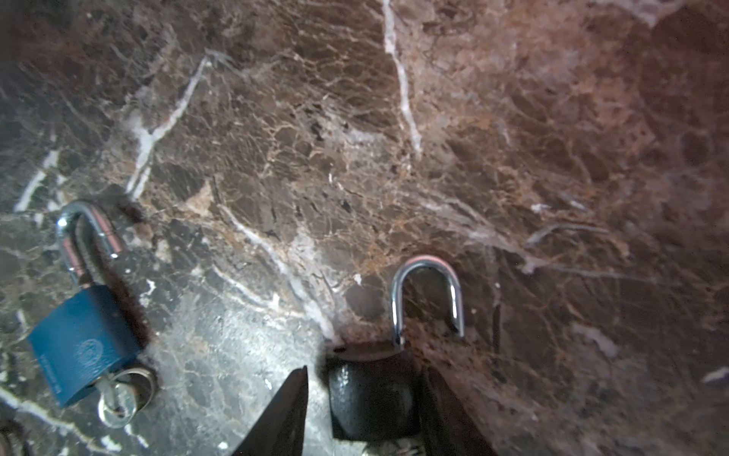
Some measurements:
Question: Could you work out how far sideways the hand has to go to line up with the black padlock near (370, 398), in m? Return JSON. Positive means right.
Answer: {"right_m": 0.004}

Question: Is the silver key near (118, 398) still farther away than 0.02m along the line the tool tip is pointing? Return JSON.
Answer: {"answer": false}

Question: Tell me which way, left or right, the TCP should go for the blue padlock near (82, 343). Return JSON.
Answer: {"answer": "left"}

Question: how far left or right do the fingers have to go to be in line with the silver key near (118, 398)
Use m. Return JSON. Positive means right.
Answer: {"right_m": -0.105}

